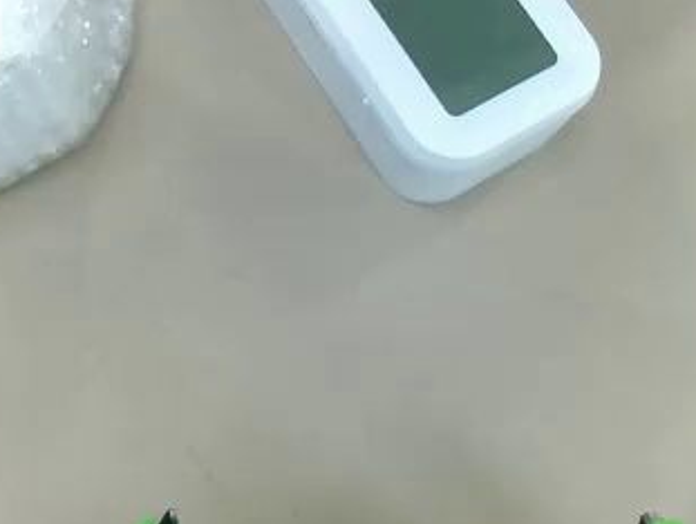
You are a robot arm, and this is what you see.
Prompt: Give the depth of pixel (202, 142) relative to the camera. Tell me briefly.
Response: About 27 cm.

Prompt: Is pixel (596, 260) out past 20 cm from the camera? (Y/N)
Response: Y

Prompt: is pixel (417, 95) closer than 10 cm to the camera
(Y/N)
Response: N

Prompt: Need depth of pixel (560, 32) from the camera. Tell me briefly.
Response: Roughly 23 cm.

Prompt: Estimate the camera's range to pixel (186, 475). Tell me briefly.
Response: 24 cm or so.

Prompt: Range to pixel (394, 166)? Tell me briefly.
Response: Estimated at 25 cm.

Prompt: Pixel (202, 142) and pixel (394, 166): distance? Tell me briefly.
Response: I'd say 7 cm.

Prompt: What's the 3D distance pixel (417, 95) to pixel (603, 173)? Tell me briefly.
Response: Just about 9 cm.

